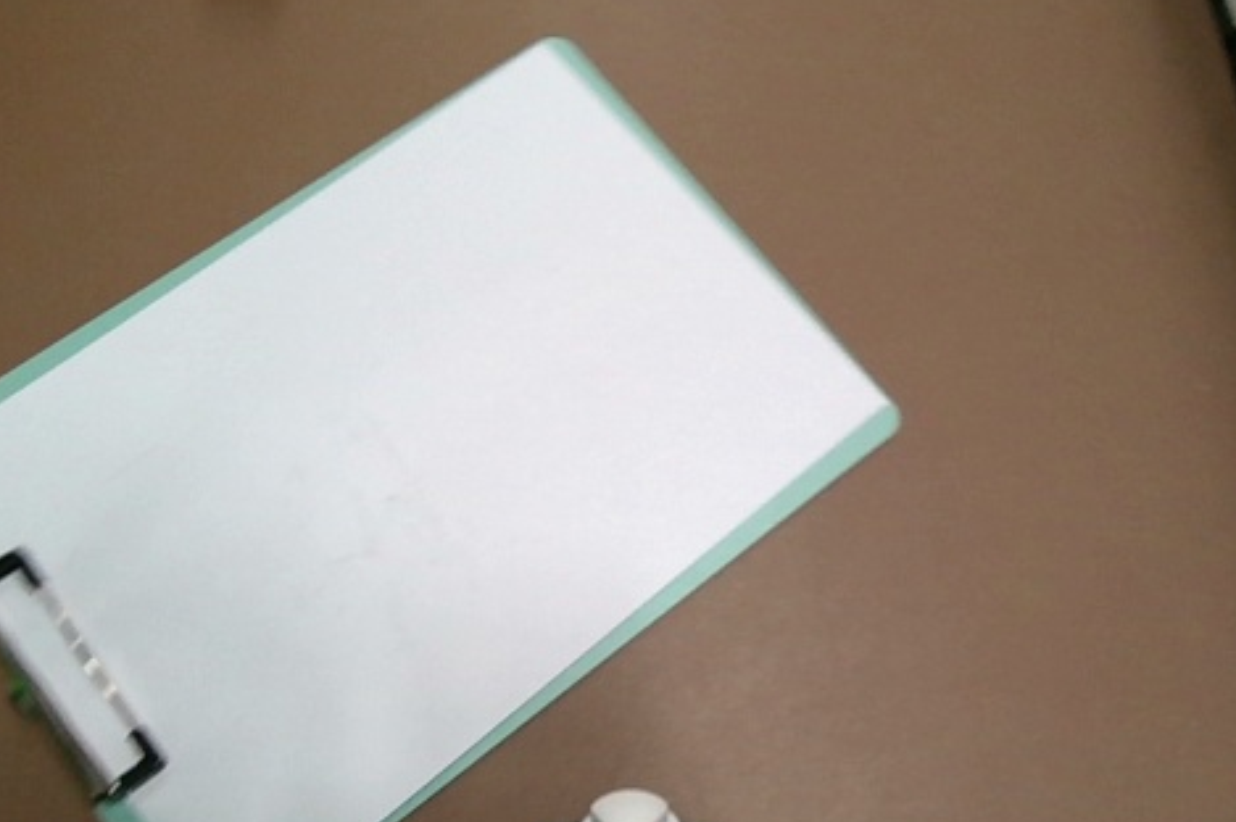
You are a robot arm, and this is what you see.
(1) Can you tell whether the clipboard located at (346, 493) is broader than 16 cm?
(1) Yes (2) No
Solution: 1
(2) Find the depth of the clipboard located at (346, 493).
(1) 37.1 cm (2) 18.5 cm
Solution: 1
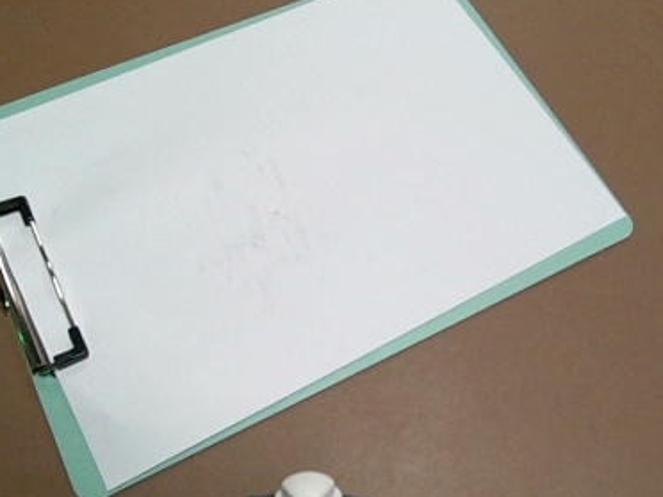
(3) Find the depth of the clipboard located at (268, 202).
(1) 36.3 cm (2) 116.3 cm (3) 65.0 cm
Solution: 1
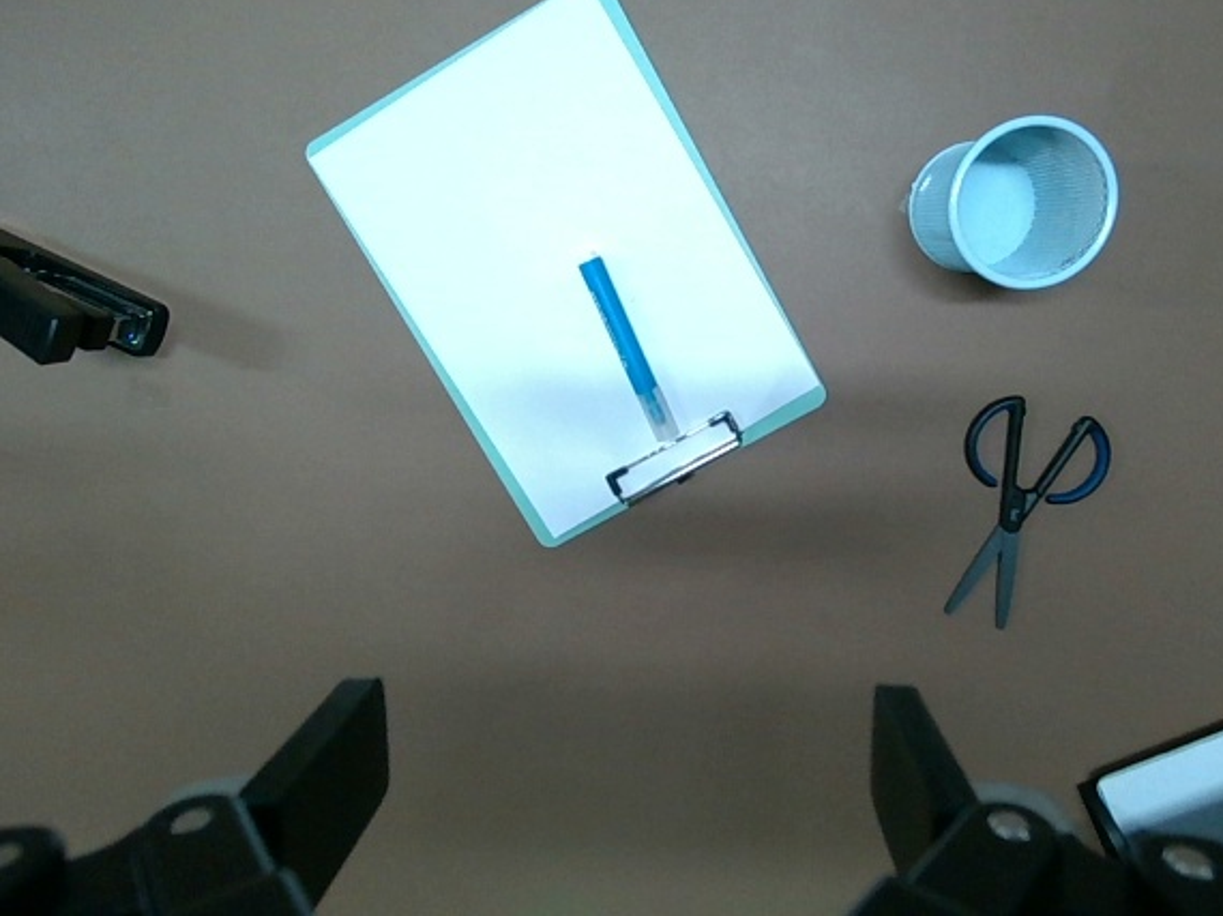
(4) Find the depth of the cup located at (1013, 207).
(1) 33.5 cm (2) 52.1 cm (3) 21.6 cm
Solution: 2
